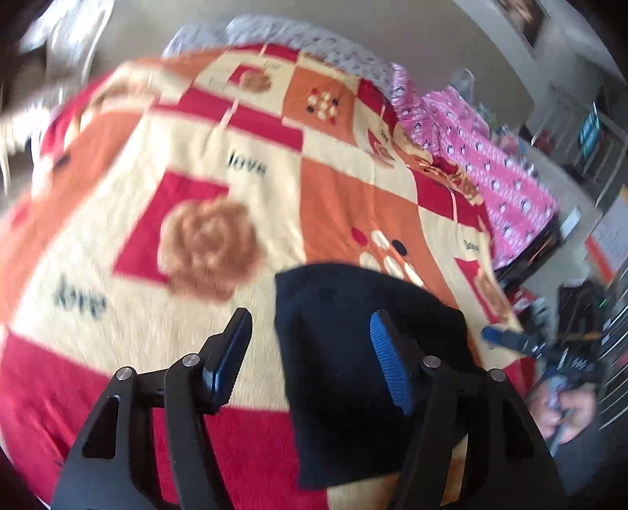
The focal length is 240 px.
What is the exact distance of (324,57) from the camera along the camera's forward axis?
2.478ft

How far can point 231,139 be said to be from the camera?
30.4cm

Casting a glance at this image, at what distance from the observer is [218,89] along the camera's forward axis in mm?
498

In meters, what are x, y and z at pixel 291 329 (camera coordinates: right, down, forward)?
(-0.015, 0.055, 0.177)

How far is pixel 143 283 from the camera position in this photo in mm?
160

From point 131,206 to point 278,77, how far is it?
696 mm

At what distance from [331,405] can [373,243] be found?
0.778 ft

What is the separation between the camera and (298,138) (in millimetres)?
360

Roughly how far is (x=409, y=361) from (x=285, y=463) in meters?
0.12

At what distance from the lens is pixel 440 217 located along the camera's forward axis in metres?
0.47

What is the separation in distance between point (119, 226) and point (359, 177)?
1.176 feet

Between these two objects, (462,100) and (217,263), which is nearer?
(217,263)

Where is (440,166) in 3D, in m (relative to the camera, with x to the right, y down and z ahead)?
(0.647, -0.449, 1.019)

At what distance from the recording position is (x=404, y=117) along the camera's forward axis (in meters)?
0.95

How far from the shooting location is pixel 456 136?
103.5 centimetres

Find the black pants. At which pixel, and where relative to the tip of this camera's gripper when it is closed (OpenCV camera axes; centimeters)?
(365, 353), offset (3.9, 3.4, 2.9)

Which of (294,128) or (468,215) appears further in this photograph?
(468,215)

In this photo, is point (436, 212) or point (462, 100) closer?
point (436, 212)

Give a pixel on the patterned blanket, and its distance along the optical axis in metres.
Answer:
(196,164), 0.269 metres
